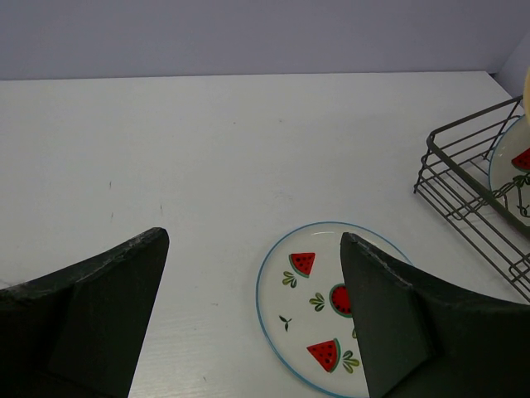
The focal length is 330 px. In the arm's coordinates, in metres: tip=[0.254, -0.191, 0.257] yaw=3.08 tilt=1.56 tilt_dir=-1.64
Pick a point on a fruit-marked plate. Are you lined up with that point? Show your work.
Fruit-marked plate: at (302, 303)
Spot straight below the gripper: (229, 362)
Offset right in the image ≈ 0.078 m
Offset up in the image ≈ 0.064 m
Image right, in the arm's axes = (cos(yaw), sin(yaw)) = (cos(3.08), sin(3.08)) = (-0.998, 0.062)
Image up, in the arm's axes = (-sin(yaw), cos(yaw)) = (-0.062, -0.998)
Move = offset right × image right + offset up × image up = 0.078 × (-0.998, 0.062) + 0.064 × (-0.062, -0.998) = (-0.082, -0.059) m
New position = tip + move = (0.254, -0.191) + (-0.082, -0.059) = (0.172, -0.250) m
Length of the move = √((-0.082)² + (-0.059)²) = 0.101 m
Lined up (within 0.02 m)? 0.101 ≥ 0.02, so no
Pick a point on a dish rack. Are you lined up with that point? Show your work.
Dish rack: at (453, 163)
Spot straight below the gripper: (229, 362)
Offset right in the image ≈ 0.247 m
Offset up in the image ≈ 0.200 m
Image right, in the arm's axes = (cos(yaw), sin(yaw)) = (cos(3.08), sin(3.08)) = (-0.998, 0.062)
Image up, in the arm's axes = (-sin(yaw), cos(yaw)) = (-0.062, -0.998)
Move = offset right × image right + offset up × image up = 0.247 × (-0.998, 0.062) + 0.200 × (-0.062, -0.998) = (-0.259, -0.184) m
New position = tip + move = (0.254, -0.191) + (-0.259, -0.184) = (-0.005, -0.375) m
Length of the move = √((-0.259)² + (-0.184)²) = 0.318 m
Lined up (within 0.02 m)? 0.318 ≥ 0.02, so no
